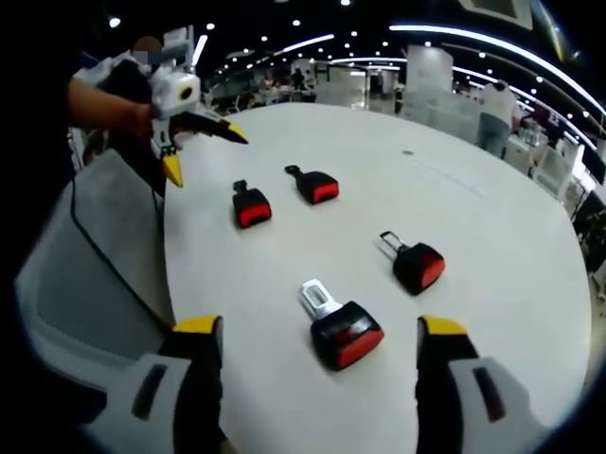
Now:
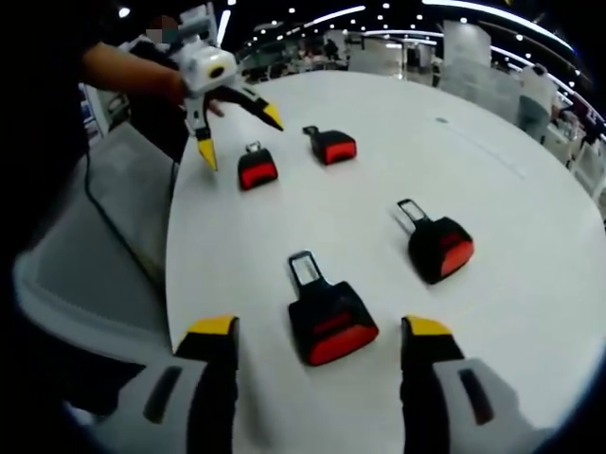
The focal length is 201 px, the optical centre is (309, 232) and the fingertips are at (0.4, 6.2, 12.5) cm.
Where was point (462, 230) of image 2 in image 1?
[434, 251]
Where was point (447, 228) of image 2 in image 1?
[422, 251]
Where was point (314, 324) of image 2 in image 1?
[335, 335]
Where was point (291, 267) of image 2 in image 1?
[302, 294]
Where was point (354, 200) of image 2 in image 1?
[342, 235]
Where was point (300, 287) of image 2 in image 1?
[315, 310]
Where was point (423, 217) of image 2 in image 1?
[401, 245]
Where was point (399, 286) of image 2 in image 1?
[390, 300]
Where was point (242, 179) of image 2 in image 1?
[240, 218]
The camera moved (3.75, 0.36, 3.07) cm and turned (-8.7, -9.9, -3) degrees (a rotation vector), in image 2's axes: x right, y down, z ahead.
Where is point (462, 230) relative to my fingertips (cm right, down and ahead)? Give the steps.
In image 1: (434, 251)
Lens distortion: too large to triangulate
Depth ≈ 13.1 cm
Right of the camera ≈ 12.7 cm
Down from the camera ≈ -0.2 cm
From the fingertips = (right, down, depth) - fingertips = (12.7, -0.2, 13.1) - (0.4, 6.2, 12.5) = (12.3, -6.4, 0.6) cm
Between the fingers? no
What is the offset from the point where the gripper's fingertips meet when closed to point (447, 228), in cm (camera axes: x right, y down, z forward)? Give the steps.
In image 1: (422, 251)
Lens distortion: too large to triangulate
Depth ≈ 13.4 cm
Right of the camera ≈ 11.1 cm
Down from the camera ≈ -0.3 cm
From the fingertips = (right, down, depth) - fingertips = (11.1, -0.3, 13.4) - (0.4, 6.2, 12.5) = (10.7, -6.5, 0.9) cm
Between the fingers? no
